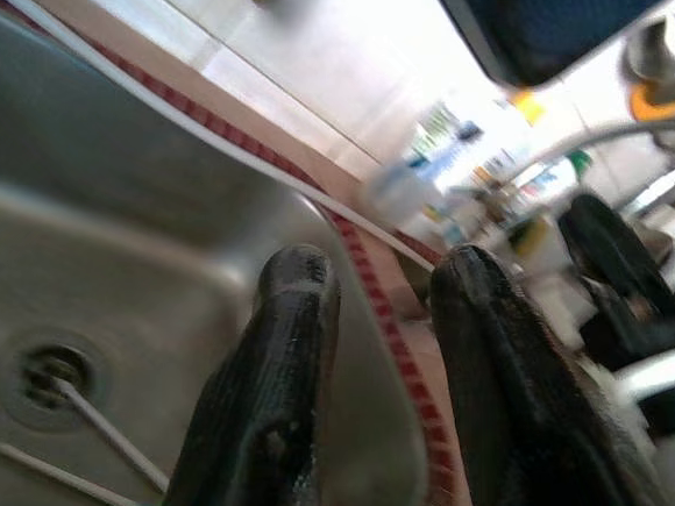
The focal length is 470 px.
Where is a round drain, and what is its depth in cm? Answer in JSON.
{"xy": [41, 354], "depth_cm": 32.6}
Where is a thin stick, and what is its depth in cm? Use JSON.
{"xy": [85, 408], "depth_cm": 32.5}
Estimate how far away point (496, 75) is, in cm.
53.5
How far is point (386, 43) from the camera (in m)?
0.475
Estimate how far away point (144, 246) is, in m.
0.437
